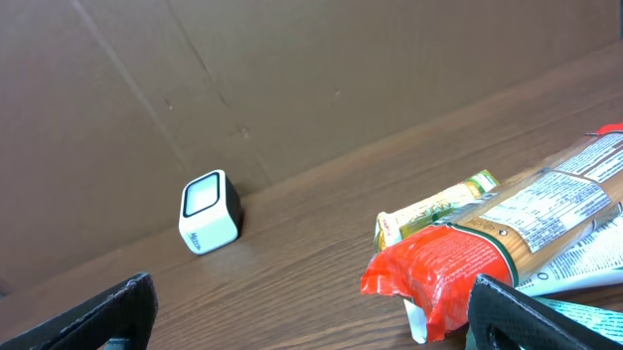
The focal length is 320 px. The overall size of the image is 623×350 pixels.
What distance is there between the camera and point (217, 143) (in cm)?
63.8

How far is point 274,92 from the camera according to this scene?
0.59 m

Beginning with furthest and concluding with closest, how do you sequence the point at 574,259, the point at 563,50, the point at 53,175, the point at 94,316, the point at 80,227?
the point at 80,227, the point at 53,175, the point at 563,50, the point at 574,259, the point at 94,316

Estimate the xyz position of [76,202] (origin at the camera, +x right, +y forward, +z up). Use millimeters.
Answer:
(-520, 705, -60)

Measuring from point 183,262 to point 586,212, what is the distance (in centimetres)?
54.0

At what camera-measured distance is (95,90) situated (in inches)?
23.34

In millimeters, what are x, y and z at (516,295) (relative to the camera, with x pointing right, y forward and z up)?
(49, 76, -29)

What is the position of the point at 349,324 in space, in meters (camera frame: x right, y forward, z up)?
(0.035, 0.302, -0.140)

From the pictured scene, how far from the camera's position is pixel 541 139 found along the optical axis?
40.7 cm

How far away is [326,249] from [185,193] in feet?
1.00

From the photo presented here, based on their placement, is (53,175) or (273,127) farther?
(53,175)

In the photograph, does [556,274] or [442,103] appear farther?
[442,103]

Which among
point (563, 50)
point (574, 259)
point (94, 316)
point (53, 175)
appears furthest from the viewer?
point (53, 175)

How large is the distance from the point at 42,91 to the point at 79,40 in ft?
0.44

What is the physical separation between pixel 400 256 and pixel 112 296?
0.17 m

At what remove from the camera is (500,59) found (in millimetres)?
562

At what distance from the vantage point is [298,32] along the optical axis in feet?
1.79

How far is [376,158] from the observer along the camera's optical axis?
1.841 ft

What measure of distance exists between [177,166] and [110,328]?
0.63 metres

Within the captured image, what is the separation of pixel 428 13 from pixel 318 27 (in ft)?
0.60

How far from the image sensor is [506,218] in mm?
212

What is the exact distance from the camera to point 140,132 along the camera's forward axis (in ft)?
2.06
